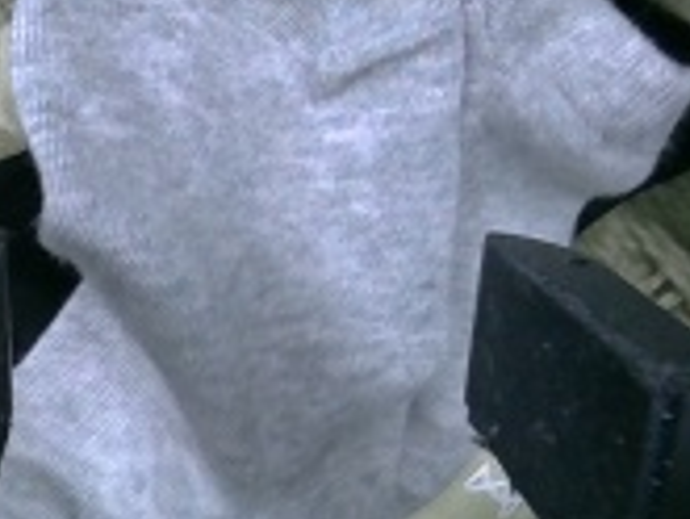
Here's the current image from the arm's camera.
How far is the point at <324, 27> from where the picture was taken? Tell me briefly. Answer: That's 13.9 centimetres.
Compute the depth of the point at <60, 345> in camera coordinates. Tell me briefly. Answer: Looks like 14.0 centimetres.
Can you tell how far the point at <416, 73> is from the camera? Tell me briefly. Answer: Close to 14.2 centimetres.
Camera distance of the point at <633, 295>? Tell me briefly. Answer: Roughly 9.2 centimetres.
Estimate the distance from the camera to the point at <48, 18>. Tell me briefly. Answer: Close to 11.2 centimetres.
Is the separation between the point at <345, 416> and the camera under 40 centimetres? True or false? Answer: true
what depth is the point at <135, 232> at
Tell me briefly. Answer: Roughly 12.8 centimetres.
I need the actual distance from the point at <345, 416> to the point at <633, 295>, not the on-screen one. Tell me briefly. Answer: I get 7.2 centimetres.
